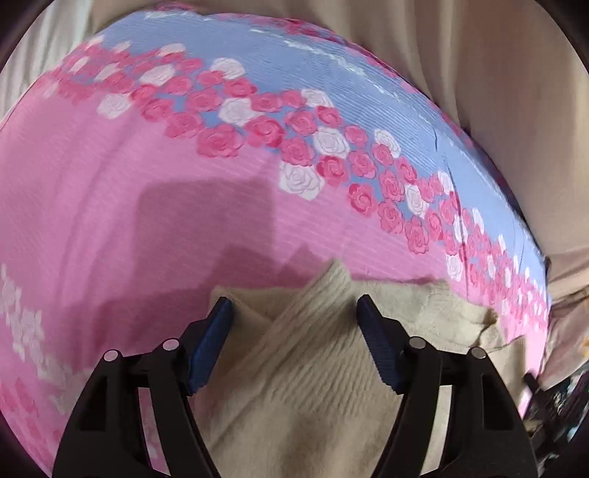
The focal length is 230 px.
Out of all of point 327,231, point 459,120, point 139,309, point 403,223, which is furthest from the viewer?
point 459,120

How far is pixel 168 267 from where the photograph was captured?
0.392 ft

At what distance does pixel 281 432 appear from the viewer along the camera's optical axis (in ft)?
0.354

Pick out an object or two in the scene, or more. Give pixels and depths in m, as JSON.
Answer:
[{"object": "cream knitted garment", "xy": [305, 371], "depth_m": 0.120}]

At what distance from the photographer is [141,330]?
0.341 ft

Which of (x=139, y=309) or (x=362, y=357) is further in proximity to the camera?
(x=362, y=357)

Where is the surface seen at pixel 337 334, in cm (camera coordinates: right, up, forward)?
(2.6, -5.7, 12.9)

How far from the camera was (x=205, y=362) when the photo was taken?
0.075 meters

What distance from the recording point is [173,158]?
13.8cm

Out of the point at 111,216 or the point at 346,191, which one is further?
the point at 346,191

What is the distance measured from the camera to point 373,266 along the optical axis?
0.170 m

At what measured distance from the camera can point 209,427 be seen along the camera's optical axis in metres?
0.094

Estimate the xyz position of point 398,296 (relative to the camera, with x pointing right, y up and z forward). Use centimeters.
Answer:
(8.2, -4.3, 16.2)

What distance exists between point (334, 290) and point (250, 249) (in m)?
0.057

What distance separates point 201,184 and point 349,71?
0.274 meters

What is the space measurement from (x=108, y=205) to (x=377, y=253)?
205mm

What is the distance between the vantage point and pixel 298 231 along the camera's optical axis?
0.155 m
